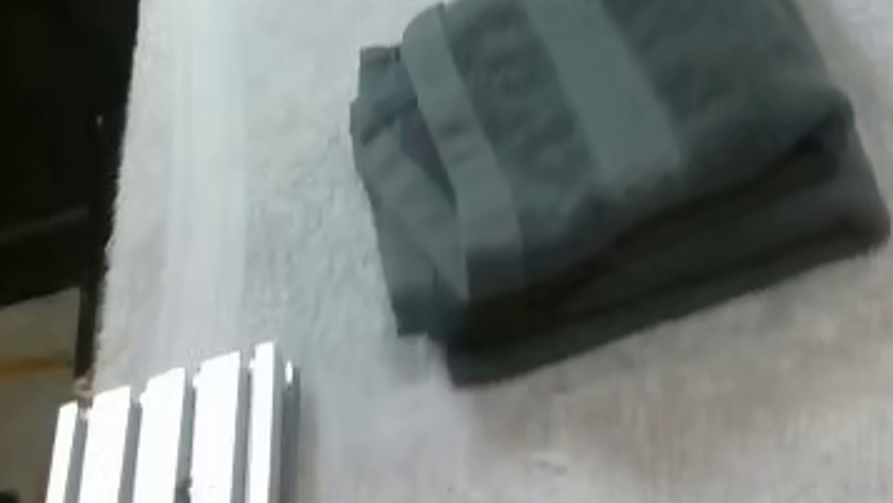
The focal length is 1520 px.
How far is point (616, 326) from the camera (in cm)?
46.8
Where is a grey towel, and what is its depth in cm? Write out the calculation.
Location: (609, 146)
Edges: (369, 194), (809, 35)
Size in the image = sqrt((809 - 369)^2 + (194 - 35)^2) = 468 px
Physical size: about 15.6 cm
Depth = focal length * physical size / size in the image = 1520 * 15.6 / 468 = 50.7 cm
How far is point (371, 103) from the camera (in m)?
0.543
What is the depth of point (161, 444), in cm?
48.3
